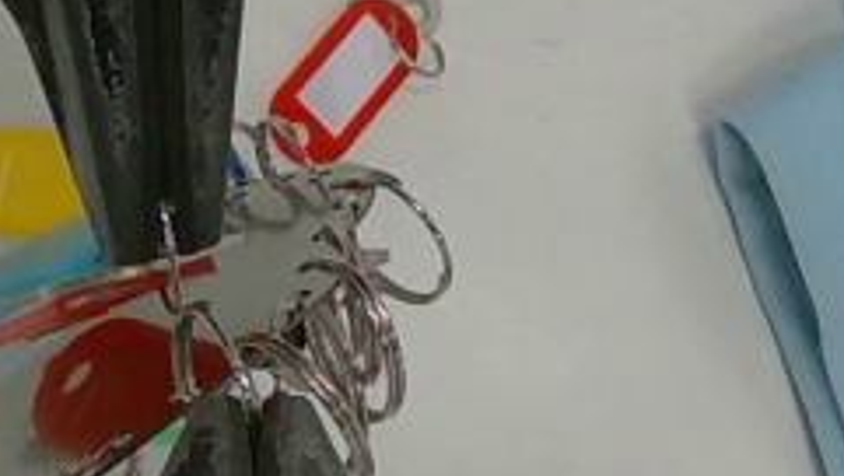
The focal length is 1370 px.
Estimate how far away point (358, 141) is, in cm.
32.4
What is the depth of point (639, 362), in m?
0.359
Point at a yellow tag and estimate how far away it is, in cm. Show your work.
Pixel: (15, 183)
Edge pixels: (19, 131), (19, 236)
Span in the image = 236 − 131 = 105 px
Physical span ≈ 2.2 cm
Distance = focal length × physical span ÷ span in the image = 1370 × 2.2 ÷ 105 = 28.7 cm
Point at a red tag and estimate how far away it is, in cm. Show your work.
Pixel: (358, 68)
Edge pixels: (316, 49), (383, 105)
Span in the image = √((383 − 316)² + (105 − 49)²) = 87 px
Physical span ≈ 2.1 cm
Distance = focal length × physical span ÷ span in the image = 1370 × 2.1 ÷ 87 = 33.1 cm
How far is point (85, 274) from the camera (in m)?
0.281
